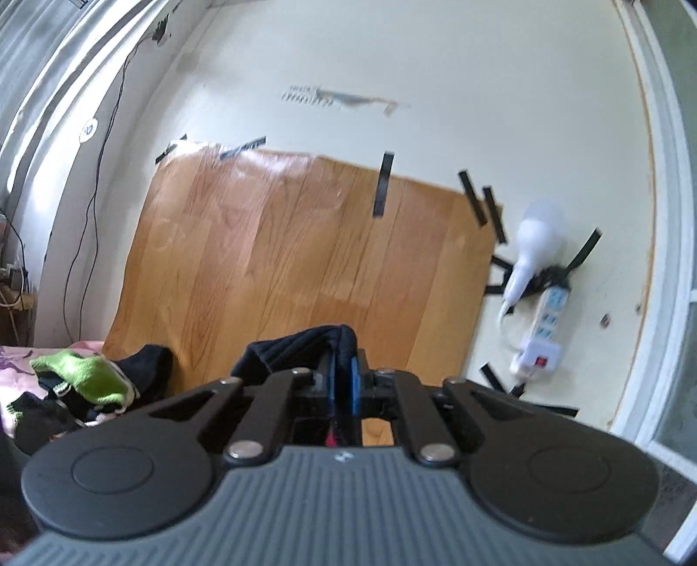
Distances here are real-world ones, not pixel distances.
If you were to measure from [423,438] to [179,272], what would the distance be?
704 mm

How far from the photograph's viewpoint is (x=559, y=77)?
56.7cm

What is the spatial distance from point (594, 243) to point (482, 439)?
0.664m

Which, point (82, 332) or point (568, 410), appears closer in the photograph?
point (568, 410)

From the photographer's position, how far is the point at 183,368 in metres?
0.626

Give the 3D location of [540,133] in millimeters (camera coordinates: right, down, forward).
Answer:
(414, -345, 565)

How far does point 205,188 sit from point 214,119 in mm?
206

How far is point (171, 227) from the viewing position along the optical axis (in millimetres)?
656

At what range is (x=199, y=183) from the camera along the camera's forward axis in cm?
65.6

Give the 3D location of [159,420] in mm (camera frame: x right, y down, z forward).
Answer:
(-44, 30, 61)

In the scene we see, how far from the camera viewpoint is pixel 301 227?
0.612 meters

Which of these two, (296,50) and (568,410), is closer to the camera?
(568,410)

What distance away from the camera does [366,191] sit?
1.965 ft

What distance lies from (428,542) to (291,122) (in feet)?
2.497

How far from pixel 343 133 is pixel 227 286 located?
39.9 centimetres

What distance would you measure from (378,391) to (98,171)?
1.020 m

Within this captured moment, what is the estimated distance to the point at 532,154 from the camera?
0.565 metres

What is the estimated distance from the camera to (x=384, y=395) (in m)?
0.095

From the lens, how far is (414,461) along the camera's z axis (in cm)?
5.7

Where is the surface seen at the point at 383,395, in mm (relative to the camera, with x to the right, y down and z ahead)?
(10, 32, 95)
